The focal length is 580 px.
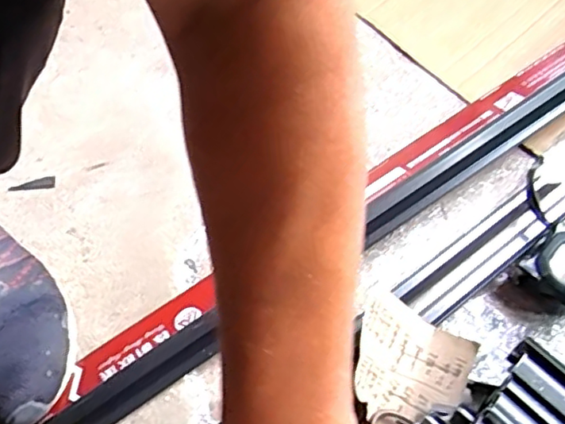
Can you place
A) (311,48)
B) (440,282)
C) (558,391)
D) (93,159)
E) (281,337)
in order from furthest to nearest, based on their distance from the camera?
(93,159) → (440,282) → (558,391) → (281,337) → (311,48)

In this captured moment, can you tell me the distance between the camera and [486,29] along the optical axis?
692 mm

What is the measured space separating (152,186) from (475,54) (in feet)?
1.313

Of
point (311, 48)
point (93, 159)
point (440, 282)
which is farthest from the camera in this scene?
point (93, 159)

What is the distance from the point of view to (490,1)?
2.306ft

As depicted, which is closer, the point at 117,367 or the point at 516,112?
the point at 117,367

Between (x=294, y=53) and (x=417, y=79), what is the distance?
1.501 feet

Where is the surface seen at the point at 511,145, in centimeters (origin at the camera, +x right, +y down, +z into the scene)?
(23.0, -6.7, 57.8)

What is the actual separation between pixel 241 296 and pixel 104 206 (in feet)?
1.079

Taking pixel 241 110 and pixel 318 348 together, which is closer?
pixel 241 110

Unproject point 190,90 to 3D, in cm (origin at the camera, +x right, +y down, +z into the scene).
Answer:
(-4.1, -5.5, 26.3)

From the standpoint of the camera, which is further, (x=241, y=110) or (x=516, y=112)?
(x=516, y=112)

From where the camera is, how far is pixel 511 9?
0.693m

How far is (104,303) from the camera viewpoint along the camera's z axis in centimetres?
51.4

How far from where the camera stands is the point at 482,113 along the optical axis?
1.833ft

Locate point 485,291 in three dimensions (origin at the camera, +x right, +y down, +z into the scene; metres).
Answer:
(0.185, 0.073, 0.529)

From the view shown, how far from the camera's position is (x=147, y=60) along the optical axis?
63.6 cm

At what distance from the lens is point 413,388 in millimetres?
479

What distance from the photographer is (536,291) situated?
19.71 inches

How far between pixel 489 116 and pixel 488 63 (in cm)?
14.6

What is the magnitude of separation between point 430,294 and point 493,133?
0.168 m

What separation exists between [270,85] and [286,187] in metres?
0.044

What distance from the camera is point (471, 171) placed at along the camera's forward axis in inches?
21.81
